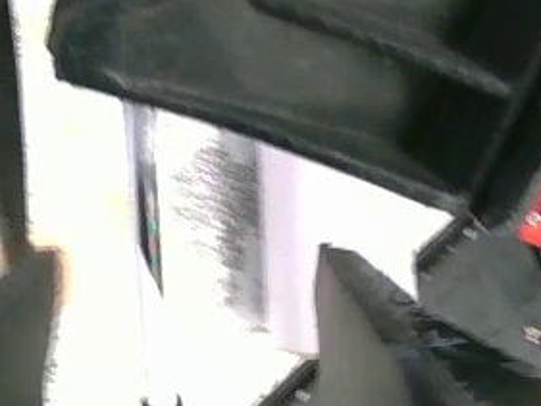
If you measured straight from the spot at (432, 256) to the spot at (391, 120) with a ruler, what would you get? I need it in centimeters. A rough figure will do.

around 31 cm

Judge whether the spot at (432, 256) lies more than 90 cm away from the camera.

no

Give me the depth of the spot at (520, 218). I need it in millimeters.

around 148 mm

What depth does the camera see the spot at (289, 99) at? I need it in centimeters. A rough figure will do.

around 15 cm

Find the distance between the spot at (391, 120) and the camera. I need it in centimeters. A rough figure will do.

around 16 cm

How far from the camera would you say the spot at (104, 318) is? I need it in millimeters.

around 348 mm

